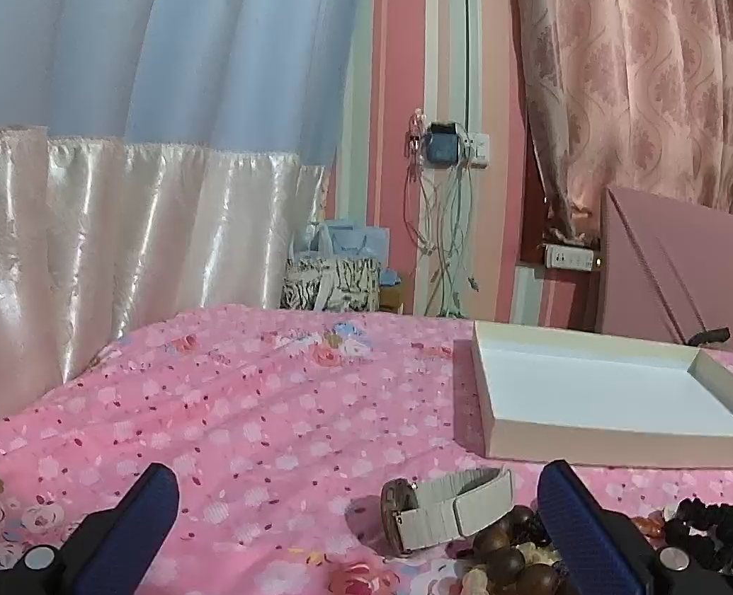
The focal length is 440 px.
The spot at pixel (x=225, y=574) appears at a camera distance of 17.5cm.
When the spot at pixel (x=176, y=458) and the spot at pixel (x=234, y=567) are compared by distance to the camera, the closer is the spot at pixel (x=234, y=567).
Subtracting the depth of the spot at pixel (x=668, y=485) from that of the spot at pixel (x=391, y=259) gives 101.7cm.
Of the spot at pixel (x=407, y=67) and the spot at pixel (x=682, y=487), the lower depth value goes to the spot at pixel (x=682, y=487).
